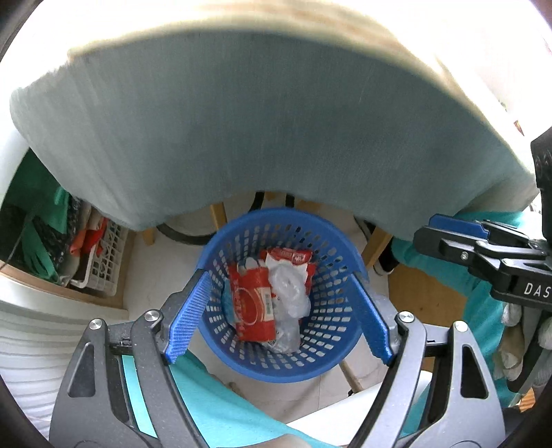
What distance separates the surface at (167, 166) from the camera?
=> It's 15.0 cm away.
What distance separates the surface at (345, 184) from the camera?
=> It's 21.6 cm away.
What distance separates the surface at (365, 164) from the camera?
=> It's 18.3 cm away.
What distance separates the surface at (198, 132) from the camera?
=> It's 13.0 cm away.
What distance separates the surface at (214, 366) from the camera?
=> It's 48.6 cm away.
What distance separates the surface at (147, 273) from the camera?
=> It's 55.7 cm away.
